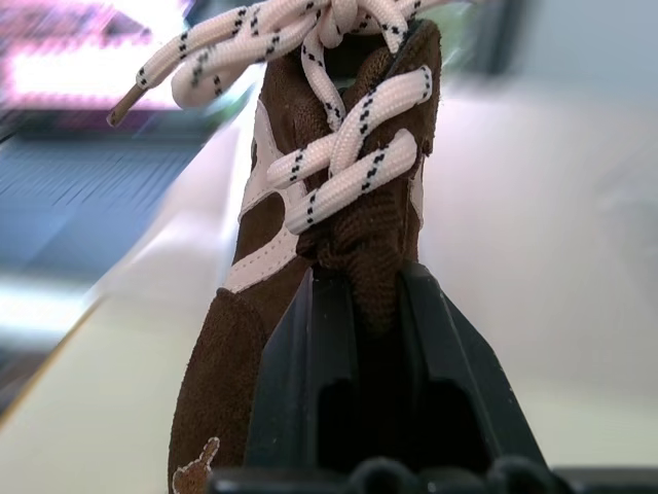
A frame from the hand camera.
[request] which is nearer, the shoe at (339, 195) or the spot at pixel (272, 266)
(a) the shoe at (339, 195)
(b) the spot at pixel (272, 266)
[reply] (a) the shoe at (339, 195)
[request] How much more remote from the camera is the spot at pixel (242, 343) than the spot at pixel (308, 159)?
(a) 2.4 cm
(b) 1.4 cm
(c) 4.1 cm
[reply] (a) 2.4 cm
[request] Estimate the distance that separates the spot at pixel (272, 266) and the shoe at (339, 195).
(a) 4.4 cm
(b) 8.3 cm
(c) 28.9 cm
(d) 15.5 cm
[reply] (a) 4.4 cm
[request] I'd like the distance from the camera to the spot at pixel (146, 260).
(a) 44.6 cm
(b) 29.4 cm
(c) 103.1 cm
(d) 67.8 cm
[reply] (b) 29.4 cm
